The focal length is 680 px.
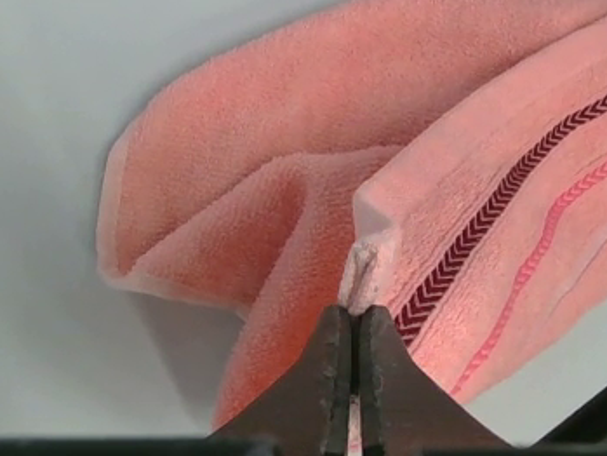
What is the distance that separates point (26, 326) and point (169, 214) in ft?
0.219

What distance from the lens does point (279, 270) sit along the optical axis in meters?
0.238

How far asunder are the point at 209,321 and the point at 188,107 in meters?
0.087

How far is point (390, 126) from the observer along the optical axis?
1.005ft

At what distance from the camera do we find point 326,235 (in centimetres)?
23.8

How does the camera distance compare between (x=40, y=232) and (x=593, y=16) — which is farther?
(x=593, y=16)

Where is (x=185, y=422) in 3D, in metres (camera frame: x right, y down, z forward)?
(-0.048, 0.079, 0.279)

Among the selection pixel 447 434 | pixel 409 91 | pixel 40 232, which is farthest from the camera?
pixel 409 91

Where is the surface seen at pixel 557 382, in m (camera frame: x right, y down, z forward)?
(0.135, 0.082, 0.349)

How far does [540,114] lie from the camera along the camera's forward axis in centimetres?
28.4

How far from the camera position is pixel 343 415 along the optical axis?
0.089 m

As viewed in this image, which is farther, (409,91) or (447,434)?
(409,91)

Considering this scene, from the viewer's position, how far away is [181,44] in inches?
11.31

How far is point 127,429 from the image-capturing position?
272mm

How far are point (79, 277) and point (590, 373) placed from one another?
0.266m

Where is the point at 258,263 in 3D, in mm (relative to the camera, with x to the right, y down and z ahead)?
(-17, 14, 267)

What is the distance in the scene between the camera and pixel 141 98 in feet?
0.921

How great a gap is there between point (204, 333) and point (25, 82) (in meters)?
0.119

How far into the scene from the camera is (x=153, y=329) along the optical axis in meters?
0.277

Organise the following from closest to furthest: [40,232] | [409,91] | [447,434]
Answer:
[447,434]
[40,232]
[409,91]

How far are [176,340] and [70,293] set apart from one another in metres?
0.045

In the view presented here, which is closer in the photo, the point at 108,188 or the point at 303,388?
the point at 303,388

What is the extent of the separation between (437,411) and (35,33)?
0.780ft
